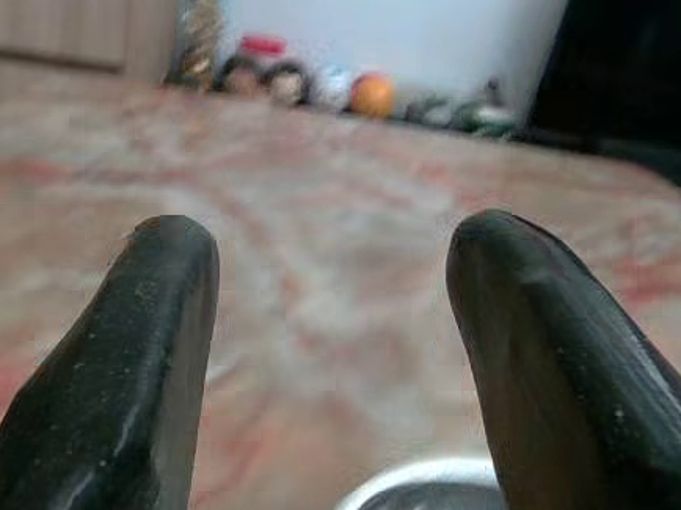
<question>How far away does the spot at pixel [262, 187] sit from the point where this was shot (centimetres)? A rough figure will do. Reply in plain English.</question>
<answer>Measured from the camera, the spot at pixel [262, 187] is 59 cm away.</answer>
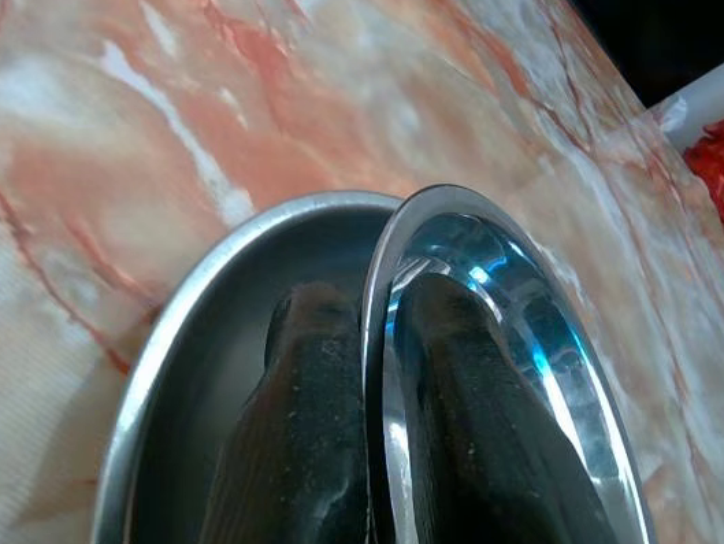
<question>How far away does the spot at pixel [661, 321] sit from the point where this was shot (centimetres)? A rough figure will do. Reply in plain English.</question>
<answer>Measured from the camera, the spot at pixel [661, 321] is 41 cm away.</answer>
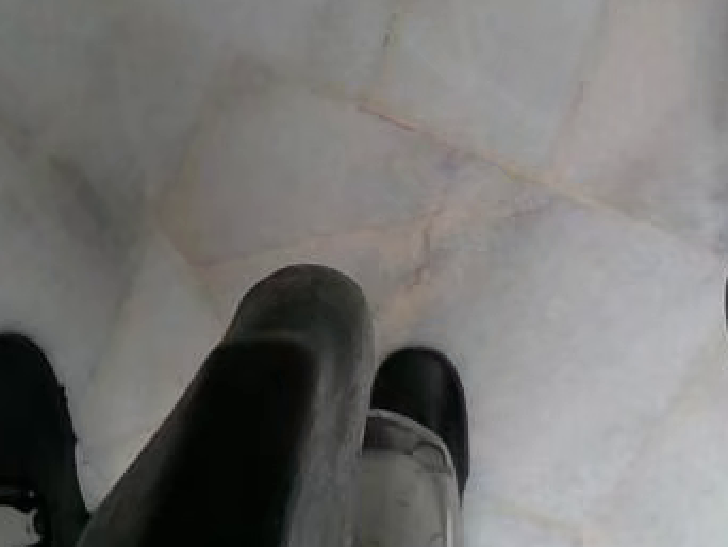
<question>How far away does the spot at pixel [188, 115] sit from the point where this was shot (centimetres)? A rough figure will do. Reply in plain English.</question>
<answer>Measured from the camera, the spot at pixel [188, 115] is 65 cm away.</answer>
